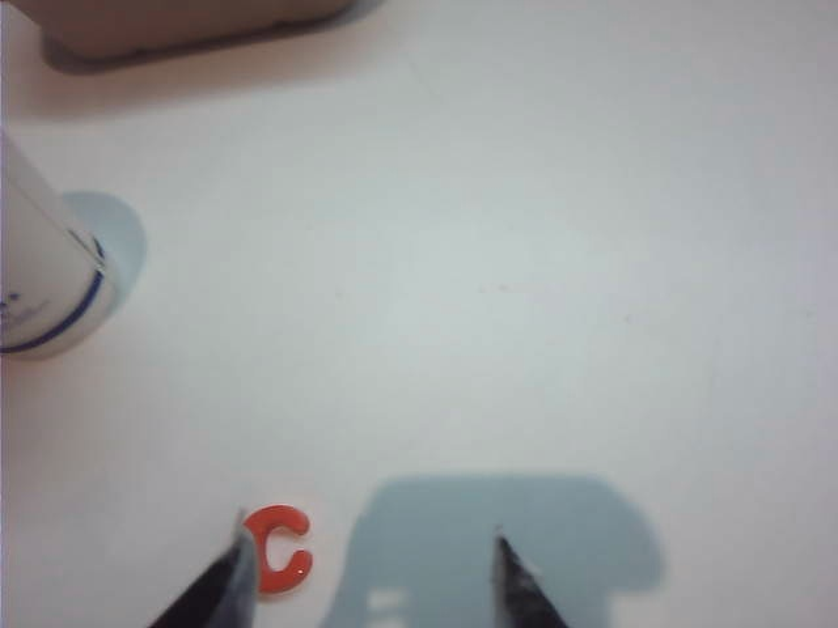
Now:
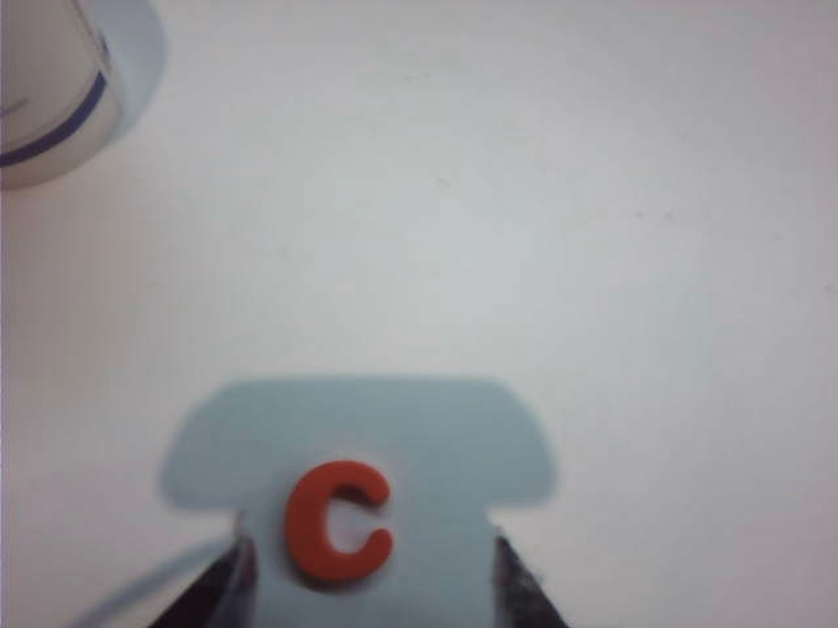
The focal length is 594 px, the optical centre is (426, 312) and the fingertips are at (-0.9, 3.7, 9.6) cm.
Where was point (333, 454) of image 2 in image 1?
[271, 502]
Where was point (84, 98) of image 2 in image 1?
[86, 292]
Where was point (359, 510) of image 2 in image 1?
[287, 539]
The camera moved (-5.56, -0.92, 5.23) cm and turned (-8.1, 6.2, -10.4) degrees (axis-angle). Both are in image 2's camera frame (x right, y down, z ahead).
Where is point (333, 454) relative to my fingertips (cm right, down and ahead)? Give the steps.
Match in image 1: (271, 502)
Lens distortion: small
Corrected for the turn = (271, 502) rotated by (8.1, -6.2, 10.4) degrees = (182, 382)
Disparity in x = 182 - 333 = -151 px
Pixels from centre = 182 - 426 = -244 px
Depth = (focal length * move right - pixels from centre * move ahead) / disparity = (594 * (-5.56) - (-244) * 5.23) / (-151) = (-3302.64 - (-1276.12)) / (-151) = -2026.52 / (-151) = 13.4 cm
Right of the camera = (x - centre x) * depth / focal length = (333 - 426) * 13.4 / 594 = -2.1 cm
Down from the camera = (y - centre y) * depth / focal length = (454 - 312) * 13.4 / 594 = 3.2 cm
Offset = (right, down, depth) - fingertips = (-2.1, 3.2, 13.4) - (-0.9, 3.7, 9.6) = (-1.2, -0.5, 3.8) cm
Between the fingers? no
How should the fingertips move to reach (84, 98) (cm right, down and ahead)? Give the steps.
Match in image 1: (86, 292)
Lens distortion: small
Corrected for the turn = (86, 292) rotated by (8.1, -6.2, 10.4) degrees = (4, 129)
Disparity in x = 4 - 84 = -80 px
Pixels from centre = 4 - 426 = -422 px
Depth = (focal length * move right - pixels from centre * move ahead) / disparity = (594 * (-5.56) - (-422) * 5.23) / (-80) = (-3302.64 - (-2207.06)) / (-80) = -1095.58 / (-80) = 13.7 cm
Right of the camera = (x - centre x) * depth / focal length = (84 - 426) * 13.7 / 594 = -7.9 cm
Down from the camera = (y - centre y) * depth / focal length = (98 - 312) * 13.7 / 594 = -4.9 cm
Offset = (right, down, depth) - fingertips = (-7.9, -4.9, 13.7) - (-0.9, 3.7, 9.6) = (-7.0, -8.6, 4.1) cm
Between the fingers? no
